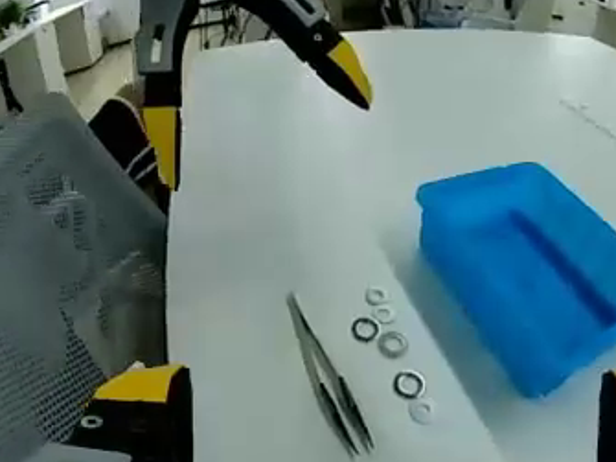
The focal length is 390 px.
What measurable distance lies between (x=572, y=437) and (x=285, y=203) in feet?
0.954

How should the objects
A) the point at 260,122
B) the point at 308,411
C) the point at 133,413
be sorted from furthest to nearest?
1. the point at 260,122
2. the point at 308,411
3. the point at 133,413

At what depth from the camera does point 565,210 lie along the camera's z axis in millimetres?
255

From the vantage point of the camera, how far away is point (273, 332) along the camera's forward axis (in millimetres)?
252

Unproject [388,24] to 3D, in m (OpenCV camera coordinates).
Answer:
(0.447, -1.262, 2.108)

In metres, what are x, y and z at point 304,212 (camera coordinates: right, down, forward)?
(-0.003, -0.016, 0.339)

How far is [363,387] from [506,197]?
20.0 cm

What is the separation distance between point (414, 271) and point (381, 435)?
0.127 meters

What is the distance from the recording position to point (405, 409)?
0.203 m

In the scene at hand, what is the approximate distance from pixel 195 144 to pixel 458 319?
348 millimetres

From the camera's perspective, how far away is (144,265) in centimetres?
32.5

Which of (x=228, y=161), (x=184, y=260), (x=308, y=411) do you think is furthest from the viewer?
(x=228, y=161)

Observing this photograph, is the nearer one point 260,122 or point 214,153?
point 214,153

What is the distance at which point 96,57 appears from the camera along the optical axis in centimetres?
345.1

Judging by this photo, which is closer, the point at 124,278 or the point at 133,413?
the point at 133,413

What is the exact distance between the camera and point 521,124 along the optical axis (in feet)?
1.441

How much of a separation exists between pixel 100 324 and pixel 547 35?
3.880 feet

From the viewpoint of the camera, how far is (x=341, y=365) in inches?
9.06

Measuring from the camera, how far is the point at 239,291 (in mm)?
280

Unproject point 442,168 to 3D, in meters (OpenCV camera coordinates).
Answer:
(0.135, -0.063, 0.374)

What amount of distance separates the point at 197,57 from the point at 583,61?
0.867 meters

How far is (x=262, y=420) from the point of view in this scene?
8.15 inches

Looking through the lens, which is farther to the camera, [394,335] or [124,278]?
[124,278]
